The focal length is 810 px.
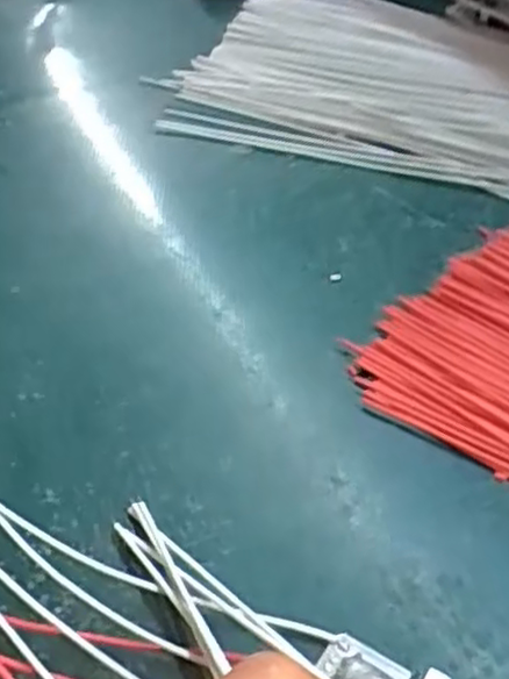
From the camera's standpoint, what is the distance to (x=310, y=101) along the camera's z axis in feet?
0.966

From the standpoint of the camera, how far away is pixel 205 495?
0.195 metres

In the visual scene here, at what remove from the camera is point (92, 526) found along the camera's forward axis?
0.190 m

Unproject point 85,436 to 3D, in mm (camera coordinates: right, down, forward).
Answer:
(-44, 25, 207)

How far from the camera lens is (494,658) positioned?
0.165 meters

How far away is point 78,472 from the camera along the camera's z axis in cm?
19.9

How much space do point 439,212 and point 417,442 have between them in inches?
3.57

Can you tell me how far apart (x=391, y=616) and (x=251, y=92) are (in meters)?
0.201

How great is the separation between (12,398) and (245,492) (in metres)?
0.070

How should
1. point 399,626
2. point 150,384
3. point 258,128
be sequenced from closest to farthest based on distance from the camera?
1. point 399,626
2. point 150,384
3. point 258,128

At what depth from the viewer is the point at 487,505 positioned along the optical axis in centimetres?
18.9

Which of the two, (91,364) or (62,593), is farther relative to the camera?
(91,364)

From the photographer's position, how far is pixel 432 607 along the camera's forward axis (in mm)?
173

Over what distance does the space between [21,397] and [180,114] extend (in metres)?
0.140

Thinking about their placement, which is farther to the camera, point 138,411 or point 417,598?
point 138,411

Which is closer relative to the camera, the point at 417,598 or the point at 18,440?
the point at 417,598

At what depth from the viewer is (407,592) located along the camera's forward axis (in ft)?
0.577

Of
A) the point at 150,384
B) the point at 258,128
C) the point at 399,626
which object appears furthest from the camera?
the point at 258,128

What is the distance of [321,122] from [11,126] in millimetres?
118

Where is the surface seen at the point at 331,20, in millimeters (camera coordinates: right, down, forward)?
(30, -126, 322)

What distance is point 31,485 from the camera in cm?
19.7

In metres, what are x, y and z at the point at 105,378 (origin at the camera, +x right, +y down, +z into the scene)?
(-0.041, 0.011, 0.220)
